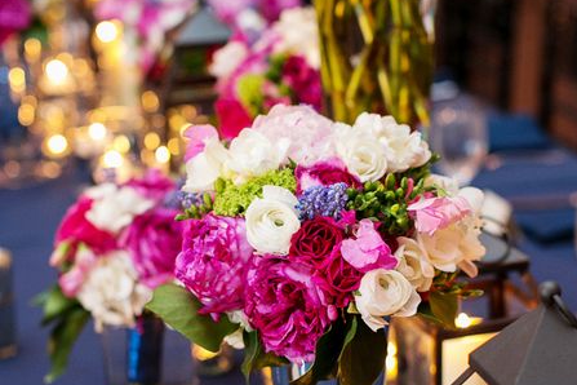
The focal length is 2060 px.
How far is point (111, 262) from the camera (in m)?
1.855
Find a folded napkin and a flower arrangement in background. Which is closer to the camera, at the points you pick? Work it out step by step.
Folded napkin: at (566, 221), depth: about 257.0 cm
Flower arrangement in background: at (318, 242), depth: about 152.1 cm
Compare the depths: 152.1 < 257.0
Answer: flower arrangement in background
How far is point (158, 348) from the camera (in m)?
1.922
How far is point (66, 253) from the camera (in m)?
1.893
